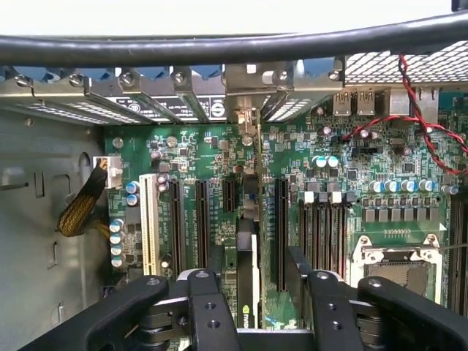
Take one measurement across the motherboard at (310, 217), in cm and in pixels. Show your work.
Real size ≈ 27.2 cm
Edge pixels: (111, 235), (451, 205)
Size in pixels = √((451 − 111)² + (235 − 205)²) = 341 px
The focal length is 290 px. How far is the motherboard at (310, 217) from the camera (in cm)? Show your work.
Distance = focal length × real size / size in pixels = 290 × 27.2 / 341 = 23.1 cm
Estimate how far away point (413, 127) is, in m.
0.23
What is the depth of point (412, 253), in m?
0.23
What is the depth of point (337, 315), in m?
0.08
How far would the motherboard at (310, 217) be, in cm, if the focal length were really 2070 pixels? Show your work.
Distance = focal length × real size / size in pixels = 2070 × 27.2 / 341 = 165.1 cm
